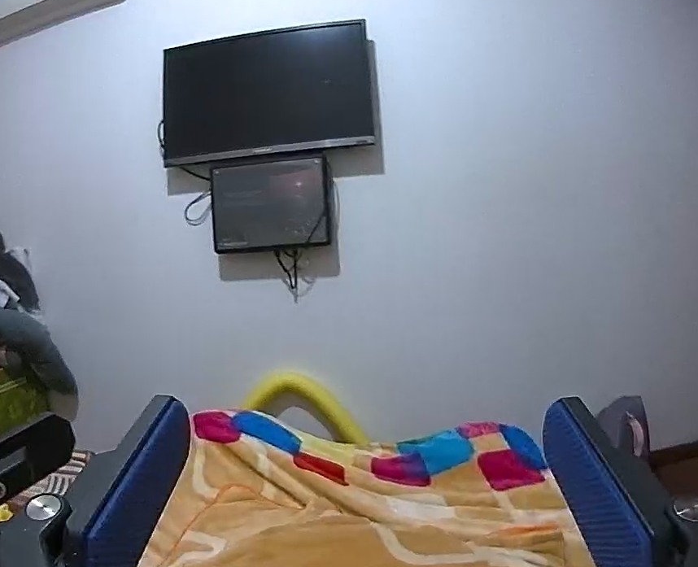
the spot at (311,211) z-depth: 159.4 cm.
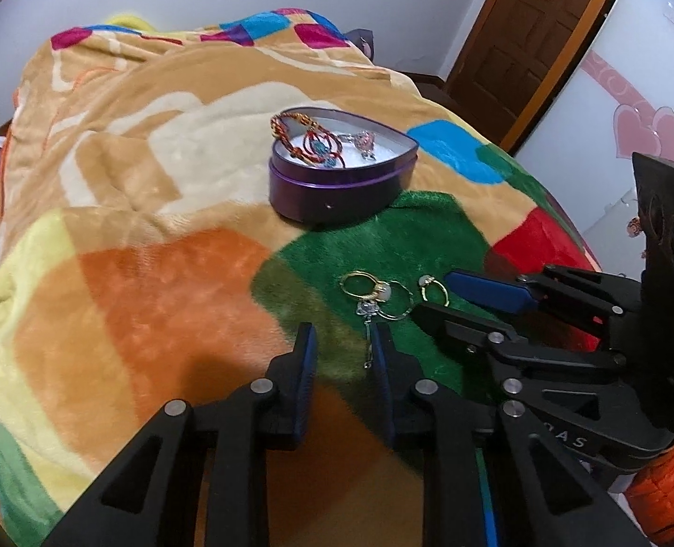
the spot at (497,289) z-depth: 14.4 cm.
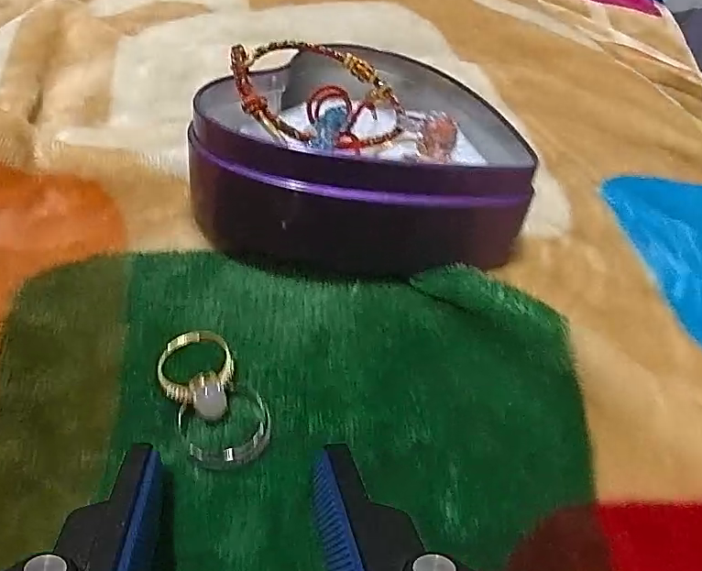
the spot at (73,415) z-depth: 11.9 cm.
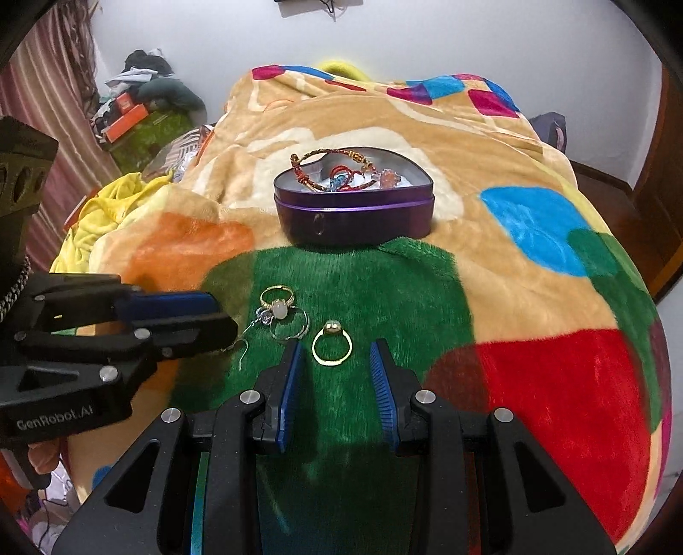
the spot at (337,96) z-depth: 30.5 cm.
